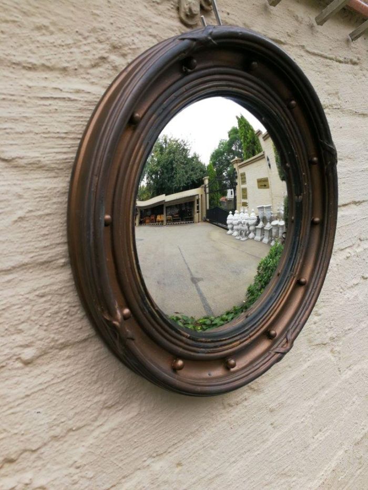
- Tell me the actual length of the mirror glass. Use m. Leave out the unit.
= 0.275
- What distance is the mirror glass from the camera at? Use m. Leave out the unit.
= 0.462
